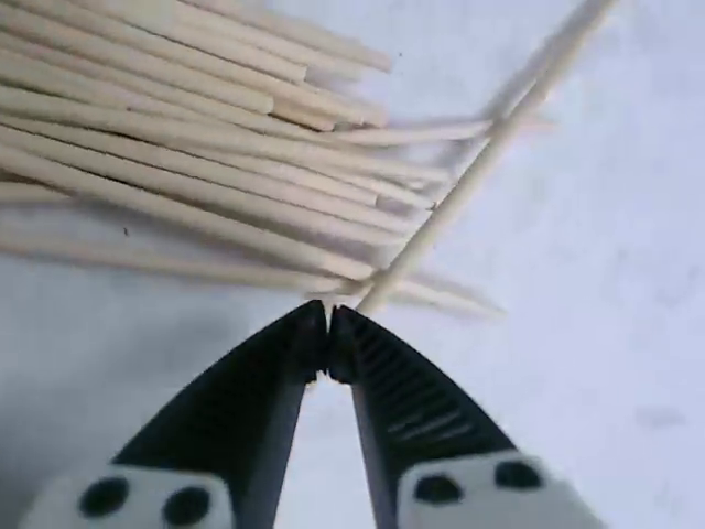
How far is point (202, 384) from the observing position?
4.13 inches

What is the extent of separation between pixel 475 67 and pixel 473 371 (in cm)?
10.8

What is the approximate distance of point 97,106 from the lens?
14.1cm

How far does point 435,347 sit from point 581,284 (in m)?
0.06

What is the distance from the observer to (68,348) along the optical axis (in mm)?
141

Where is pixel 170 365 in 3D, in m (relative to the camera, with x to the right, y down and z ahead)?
(-0.058, 0.030, 0.149)

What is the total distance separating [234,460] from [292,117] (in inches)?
4.18

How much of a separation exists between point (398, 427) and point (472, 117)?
123 millimetres

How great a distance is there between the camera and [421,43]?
0.17 m

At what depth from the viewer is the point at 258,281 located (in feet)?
0.51

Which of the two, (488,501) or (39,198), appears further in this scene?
(39,198)

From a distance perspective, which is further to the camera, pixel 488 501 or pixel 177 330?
pixel 177 330

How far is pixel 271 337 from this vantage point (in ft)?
0.40

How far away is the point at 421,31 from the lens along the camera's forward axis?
0.17 metres

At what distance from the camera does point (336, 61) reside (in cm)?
16.1

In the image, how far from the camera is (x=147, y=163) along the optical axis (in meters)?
0.14

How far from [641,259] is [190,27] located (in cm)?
17.8

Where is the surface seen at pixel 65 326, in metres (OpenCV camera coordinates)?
(-0.085, 0.018, 0.141)

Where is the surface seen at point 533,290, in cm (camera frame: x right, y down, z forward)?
(6.1, 0.9, 17.9)

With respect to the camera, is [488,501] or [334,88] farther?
[334,88]

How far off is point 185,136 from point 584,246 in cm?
14.3
